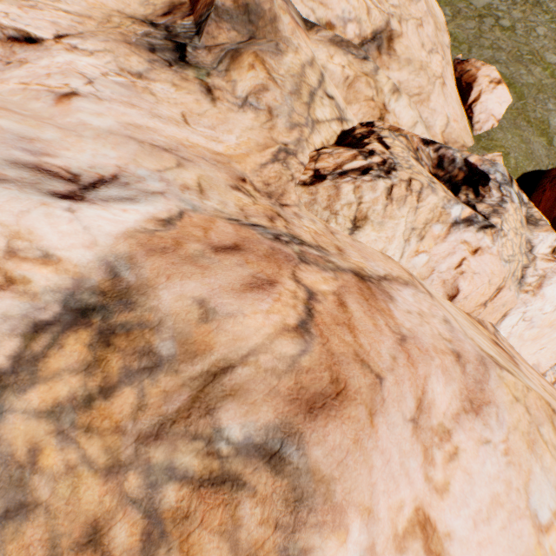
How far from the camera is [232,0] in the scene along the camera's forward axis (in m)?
7.13

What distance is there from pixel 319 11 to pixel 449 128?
20.9 ft

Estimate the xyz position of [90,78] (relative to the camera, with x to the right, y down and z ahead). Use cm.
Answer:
(-333, -355, 495)

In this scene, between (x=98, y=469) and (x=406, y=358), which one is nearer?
(x=98, y=469)

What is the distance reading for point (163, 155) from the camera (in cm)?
431

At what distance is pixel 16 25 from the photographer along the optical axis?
5273mm

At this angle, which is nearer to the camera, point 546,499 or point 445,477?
point 445,477

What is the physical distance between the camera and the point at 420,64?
10570mm

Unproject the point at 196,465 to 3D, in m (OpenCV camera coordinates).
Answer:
(-0.49, 1.14, 1.69)

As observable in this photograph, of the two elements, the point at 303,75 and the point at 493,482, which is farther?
the point at 303,75

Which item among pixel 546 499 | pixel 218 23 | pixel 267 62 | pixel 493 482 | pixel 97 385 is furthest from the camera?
pixel 218 23

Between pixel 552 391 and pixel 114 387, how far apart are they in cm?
619

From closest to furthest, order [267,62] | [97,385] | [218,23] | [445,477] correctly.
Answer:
1. [97,385]
2. [445,477]
3. [267,62]
4. [218,23]

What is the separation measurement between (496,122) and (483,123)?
2.32 ft

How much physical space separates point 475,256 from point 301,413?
17.3 feet

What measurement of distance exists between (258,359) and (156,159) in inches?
141

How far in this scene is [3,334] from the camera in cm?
203

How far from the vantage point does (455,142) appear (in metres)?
11.0

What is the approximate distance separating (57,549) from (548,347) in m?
10.9

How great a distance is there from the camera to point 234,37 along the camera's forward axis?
286 inches

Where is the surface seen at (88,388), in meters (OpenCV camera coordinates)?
(-1.30, 0.76, 1.91)

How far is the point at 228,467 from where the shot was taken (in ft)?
5.51

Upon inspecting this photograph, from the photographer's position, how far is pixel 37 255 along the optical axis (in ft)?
7.35
